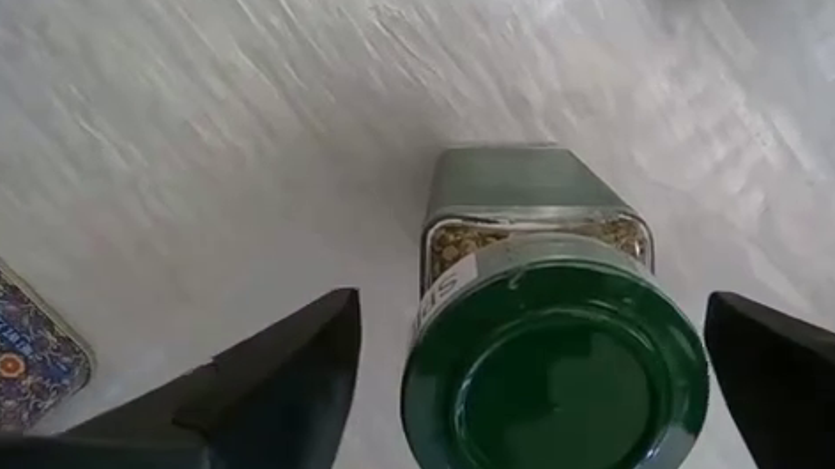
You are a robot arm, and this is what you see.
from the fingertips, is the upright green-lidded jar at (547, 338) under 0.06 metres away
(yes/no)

Yes.

